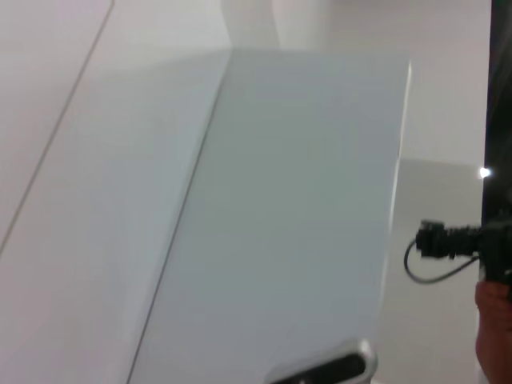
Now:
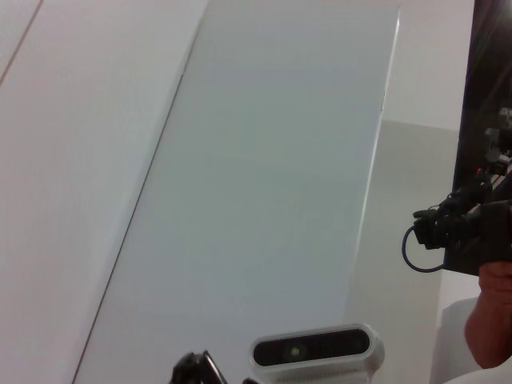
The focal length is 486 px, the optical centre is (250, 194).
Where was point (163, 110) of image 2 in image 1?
[190, 165]
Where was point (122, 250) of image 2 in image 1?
[155, 300]
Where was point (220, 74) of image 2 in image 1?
[242, 128]
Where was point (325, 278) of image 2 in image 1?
[352, 322]
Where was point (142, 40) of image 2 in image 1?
[168, 105]
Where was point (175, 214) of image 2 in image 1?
[204, 264]
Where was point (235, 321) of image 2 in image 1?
[266, 368]
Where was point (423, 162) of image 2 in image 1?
[450, 198]
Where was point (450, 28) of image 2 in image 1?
[467, 66]
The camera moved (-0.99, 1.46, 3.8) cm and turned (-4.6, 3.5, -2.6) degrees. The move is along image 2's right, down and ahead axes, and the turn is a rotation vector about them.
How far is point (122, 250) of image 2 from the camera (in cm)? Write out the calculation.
Match in image 1: (155, 300)
Lens distortion: small
Without the rotation = (155, 300) rotated by (4.6, -3.5, 2.6) degrees = (121, 256)
Disparity in y = 256 - 250 = 6 px, too small to triangulate
Depth by eye ≈ 81.1 cm
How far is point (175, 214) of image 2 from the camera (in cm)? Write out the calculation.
Match in image 1: (204, 264)
Lens distortion: small
Without the rotation = (204, 264) rotated by (4.6, -3.5, 2.6) degrees = (172, 222)
Disparity in y = 222 - 214 = 8 px, too small to triangulate
Depth by eye ≈ 82.3 cm
